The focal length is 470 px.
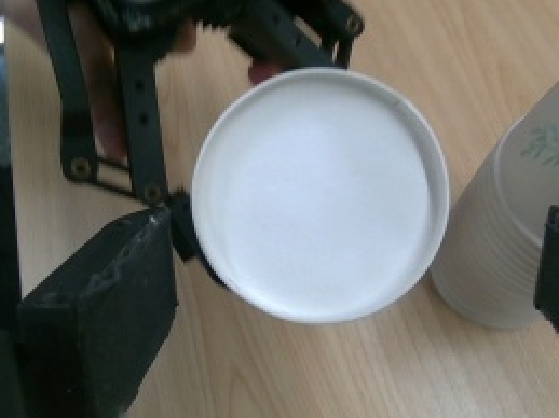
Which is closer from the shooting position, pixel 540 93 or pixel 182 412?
pixel 182 412

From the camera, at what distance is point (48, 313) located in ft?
0.213

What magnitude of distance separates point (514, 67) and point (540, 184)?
0.215 m

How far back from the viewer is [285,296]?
143mm

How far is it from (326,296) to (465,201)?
10.3cm

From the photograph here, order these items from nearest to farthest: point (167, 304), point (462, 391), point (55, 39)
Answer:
point (167, 304), point (55, 39), point (462, 391)

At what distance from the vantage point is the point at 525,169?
0.513 ft

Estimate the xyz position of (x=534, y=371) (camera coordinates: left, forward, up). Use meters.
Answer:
(-0.133, 0.234, -0.085)

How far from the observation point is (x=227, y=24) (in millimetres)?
164

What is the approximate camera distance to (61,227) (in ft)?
0.938

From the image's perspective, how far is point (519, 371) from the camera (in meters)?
0.235

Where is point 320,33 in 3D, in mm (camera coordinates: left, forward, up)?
(-16, 175, 66)

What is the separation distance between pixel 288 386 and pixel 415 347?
0.228ft

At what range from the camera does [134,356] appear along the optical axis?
0.264 feet

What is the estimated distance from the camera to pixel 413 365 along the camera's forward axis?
0.786 ft

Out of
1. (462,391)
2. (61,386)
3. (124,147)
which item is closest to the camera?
(61,386)

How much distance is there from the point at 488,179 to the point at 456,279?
2.62 inches

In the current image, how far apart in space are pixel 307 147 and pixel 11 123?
10.23 inches

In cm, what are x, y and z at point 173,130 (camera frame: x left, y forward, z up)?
(6.9, 31.3, 5.2)

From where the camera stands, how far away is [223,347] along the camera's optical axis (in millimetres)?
249

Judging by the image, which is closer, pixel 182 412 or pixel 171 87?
pixel 182 412

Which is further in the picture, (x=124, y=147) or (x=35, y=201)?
(x=35, y=201)

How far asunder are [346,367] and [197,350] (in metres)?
0.078
